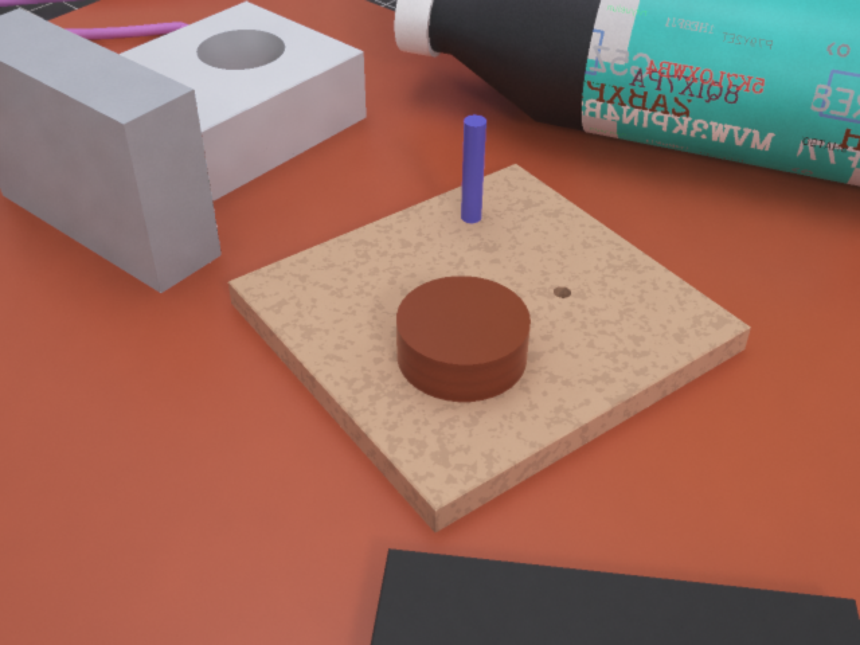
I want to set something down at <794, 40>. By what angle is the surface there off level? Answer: roughly 42°
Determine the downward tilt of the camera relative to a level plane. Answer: roughly 42°
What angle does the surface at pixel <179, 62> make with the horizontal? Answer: roughly 0°
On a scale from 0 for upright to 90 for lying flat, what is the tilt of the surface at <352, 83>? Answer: roughly 0°
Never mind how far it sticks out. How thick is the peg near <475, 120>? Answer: roughly 0.007 m
